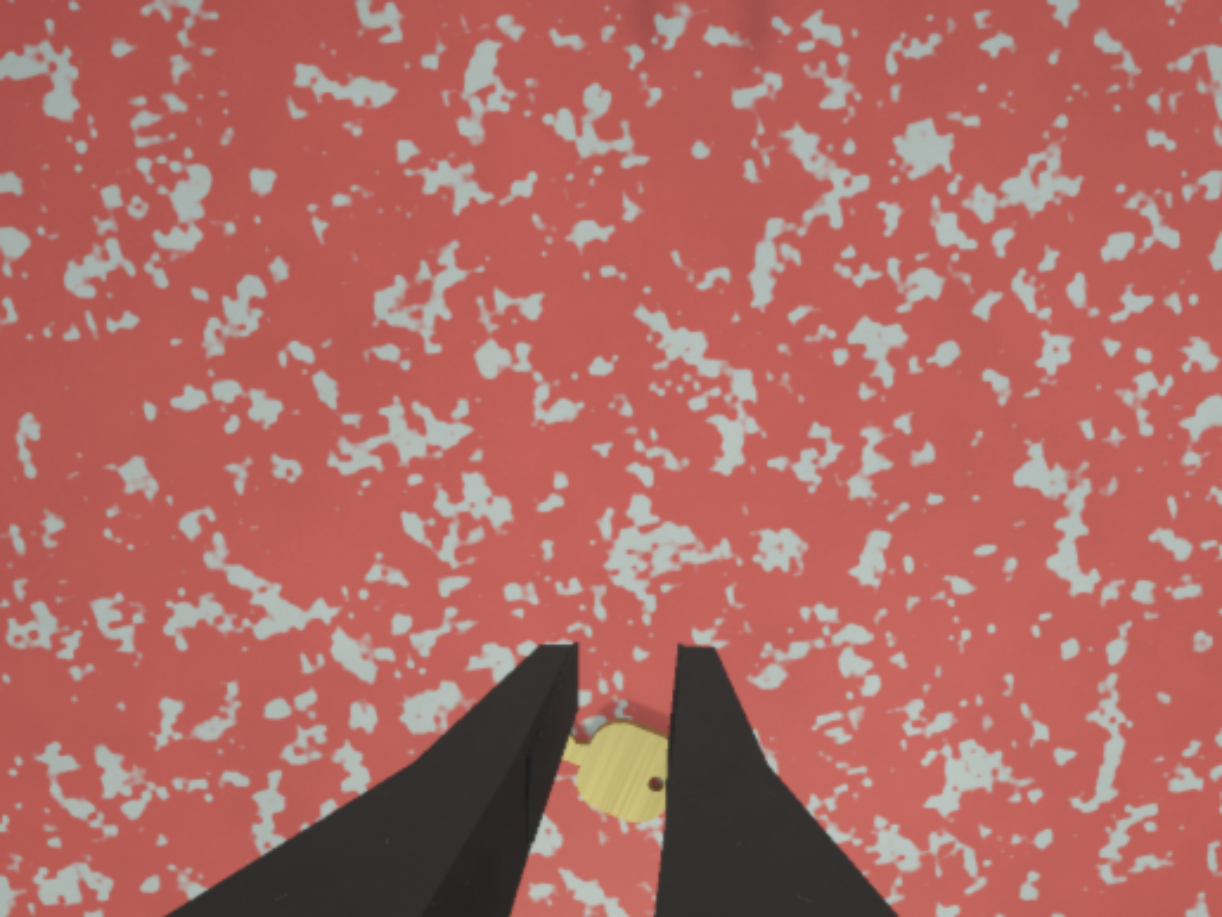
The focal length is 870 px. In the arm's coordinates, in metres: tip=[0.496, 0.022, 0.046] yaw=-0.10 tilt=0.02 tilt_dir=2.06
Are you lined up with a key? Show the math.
Key: at (621, 768)
Spot straight below the gripper: (660, 560)
Error right in the picture ~ -0.009 m
Error up in the picture ~ -0.051 m
Picture right, in the arm's axes = (cos(yaw), sin(yaw)) = (cos(-0.10), sin(-0.10)) = (0.995, -0.100)
Picture up, in the arm's axes = (-sin(yaw), cos(yaw)) = (0.100, 0.995)
Move = error right * picture right + error up * picture up = -0.009 * (0.995, -0.100) + (-0.051) * (0.100, 0.995) = (-0.014, -0.050) m
Target = tip + move = (0.496, 0.022) + (-0.014, -0.050) = (0.482, -0.028) m
Length of the move = sqrt((-0.014)**2 + (-0.050)**2) = 0.052 m
Lined up (within 0.02 m)? 0.052 >= 0.02, so no
